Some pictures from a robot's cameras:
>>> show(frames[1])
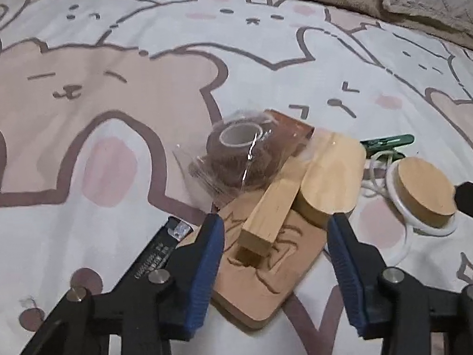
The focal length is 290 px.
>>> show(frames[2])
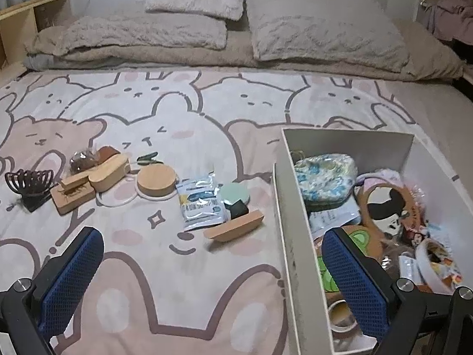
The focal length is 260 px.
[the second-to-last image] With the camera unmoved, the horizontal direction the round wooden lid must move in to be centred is left.
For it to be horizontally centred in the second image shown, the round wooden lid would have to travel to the right.
